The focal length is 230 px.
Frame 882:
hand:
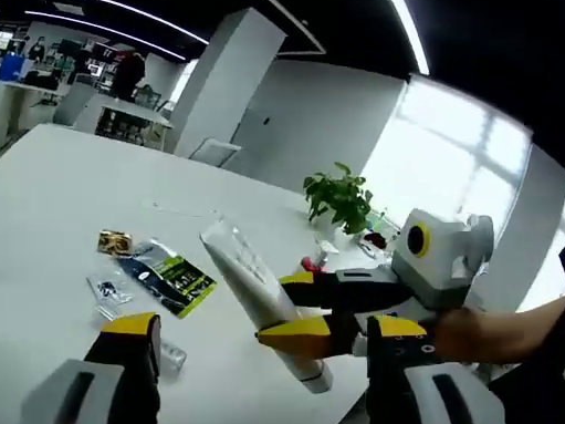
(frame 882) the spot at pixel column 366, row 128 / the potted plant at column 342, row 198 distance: 6.5 feet
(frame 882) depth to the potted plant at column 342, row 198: 3.5 feet
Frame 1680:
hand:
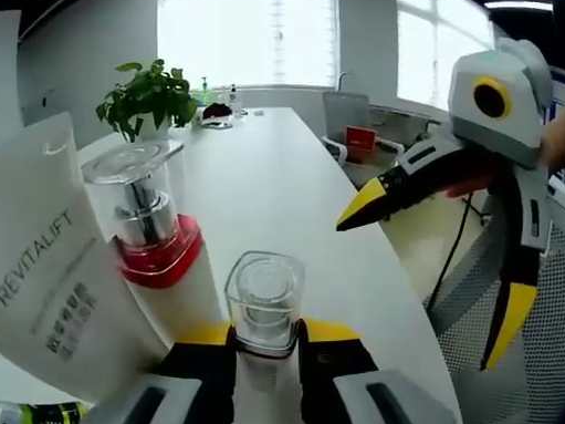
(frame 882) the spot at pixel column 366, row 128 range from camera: 8.6 feet
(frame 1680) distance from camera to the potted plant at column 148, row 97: 2.0 feet
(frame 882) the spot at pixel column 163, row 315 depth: 0.9 feet
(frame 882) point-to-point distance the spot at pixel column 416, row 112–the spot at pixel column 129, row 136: 13.5 feet
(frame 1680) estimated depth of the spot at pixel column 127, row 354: 0.2 feet
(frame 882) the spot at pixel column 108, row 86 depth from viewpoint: 10.4 feet
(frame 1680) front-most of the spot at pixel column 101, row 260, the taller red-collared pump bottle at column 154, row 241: The spot at pixel column 101, row 260
